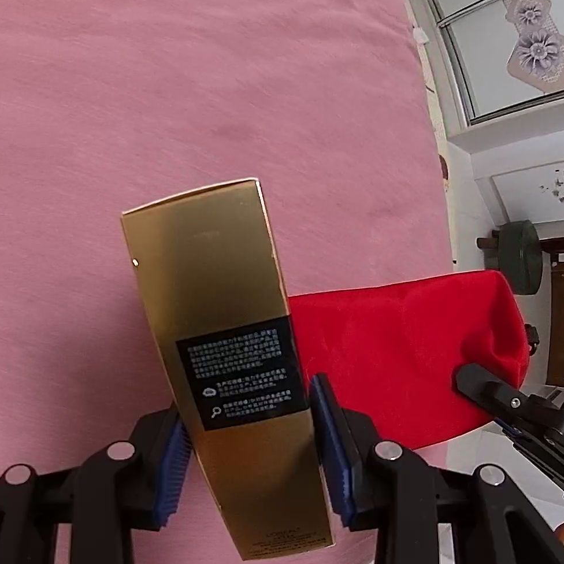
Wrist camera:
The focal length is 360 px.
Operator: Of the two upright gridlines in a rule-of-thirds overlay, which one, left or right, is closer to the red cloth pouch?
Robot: right
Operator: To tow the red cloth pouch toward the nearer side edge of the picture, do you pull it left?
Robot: no
